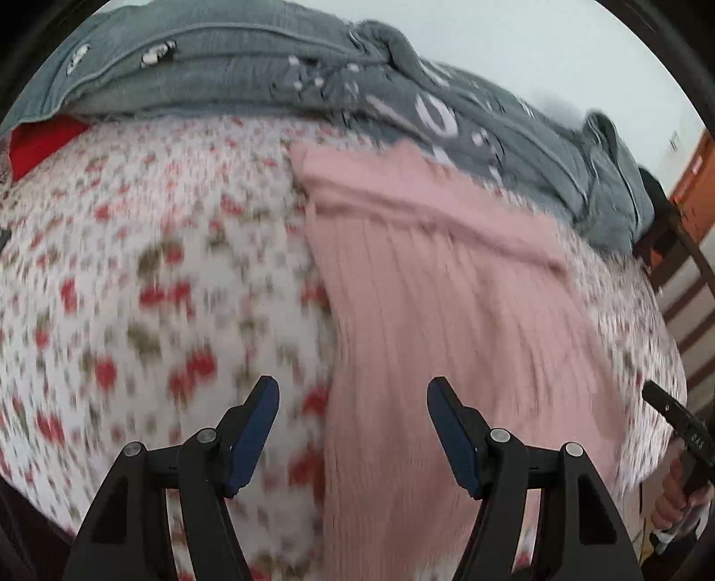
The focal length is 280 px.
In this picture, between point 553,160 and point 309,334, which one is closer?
point 309,334

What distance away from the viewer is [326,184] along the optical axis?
0.24 metres

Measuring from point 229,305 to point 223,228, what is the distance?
3.09 inches

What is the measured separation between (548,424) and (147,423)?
0.29 metres

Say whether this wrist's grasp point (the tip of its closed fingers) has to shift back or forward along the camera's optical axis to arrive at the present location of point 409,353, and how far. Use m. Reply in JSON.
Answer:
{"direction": "forward", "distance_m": 0.044}

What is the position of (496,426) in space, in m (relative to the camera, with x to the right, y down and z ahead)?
(0.101, 0.081, 0.164)

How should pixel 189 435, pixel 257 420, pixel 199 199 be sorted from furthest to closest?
pixel 199 199
pixel 189 435
pixel 257 420

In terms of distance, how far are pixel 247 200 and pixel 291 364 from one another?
16.9 cm

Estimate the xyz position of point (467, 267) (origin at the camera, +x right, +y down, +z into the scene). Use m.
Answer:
(0.112, -0.043, 0.252)

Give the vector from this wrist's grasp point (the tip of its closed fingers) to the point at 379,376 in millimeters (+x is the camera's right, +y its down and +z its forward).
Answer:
(16, 4, 31)

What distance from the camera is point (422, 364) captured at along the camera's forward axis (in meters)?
0.17

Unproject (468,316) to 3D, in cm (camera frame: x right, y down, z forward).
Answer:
(9.4, 0.4, 21.1)

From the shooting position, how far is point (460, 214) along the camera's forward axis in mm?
277

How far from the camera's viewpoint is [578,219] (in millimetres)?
505

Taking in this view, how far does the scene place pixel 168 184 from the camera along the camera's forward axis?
0.22m

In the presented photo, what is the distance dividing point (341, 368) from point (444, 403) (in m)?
0.08

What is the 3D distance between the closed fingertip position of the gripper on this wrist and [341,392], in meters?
0.03

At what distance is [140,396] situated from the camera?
11.9 cm

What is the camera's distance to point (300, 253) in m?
0.21

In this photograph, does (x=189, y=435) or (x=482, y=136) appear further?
(x=482, y=136)

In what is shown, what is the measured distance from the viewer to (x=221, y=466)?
0.203ft

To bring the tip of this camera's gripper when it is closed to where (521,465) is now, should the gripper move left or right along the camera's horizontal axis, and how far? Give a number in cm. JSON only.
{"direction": "right", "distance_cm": 4.7}

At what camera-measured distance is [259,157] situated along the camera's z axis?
292 millimetres

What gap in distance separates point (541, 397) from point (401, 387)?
0.14 meters

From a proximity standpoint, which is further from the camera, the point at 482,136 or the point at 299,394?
the point at 482,136

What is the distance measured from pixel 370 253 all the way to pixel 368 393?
118 millimetres

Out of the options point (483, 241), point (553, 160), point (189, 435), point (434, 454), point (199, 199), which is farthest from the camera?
point (553, 160)
